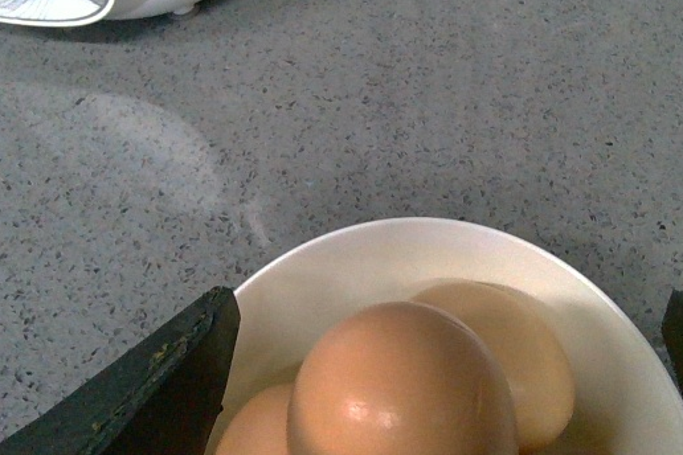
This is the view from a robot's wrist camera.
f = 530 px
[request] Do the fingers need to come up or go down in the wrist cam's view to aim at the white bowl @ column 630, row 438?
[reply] Down
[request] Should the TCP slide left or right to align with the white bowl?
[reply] Right
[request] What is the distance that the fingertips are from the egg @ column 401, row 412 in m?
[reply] 0.026 metres
